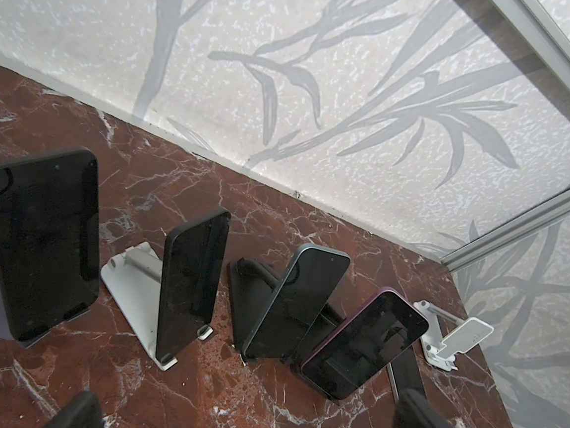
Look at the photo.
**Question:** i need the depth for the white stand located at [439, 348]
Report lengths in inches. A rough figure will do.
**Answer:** Roughly 23 in from the viewpoint.

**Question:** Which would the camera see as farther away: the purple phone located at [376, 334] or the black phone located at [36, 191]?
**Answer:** The more distant is the purple phone.

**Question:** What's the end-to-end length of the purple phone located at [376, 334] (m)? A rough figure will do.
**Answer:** Roughly 0.15 m.

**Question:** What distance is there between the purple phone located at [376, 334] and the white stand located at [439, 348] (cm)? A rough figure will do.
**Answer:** My estimate is 29 cm.

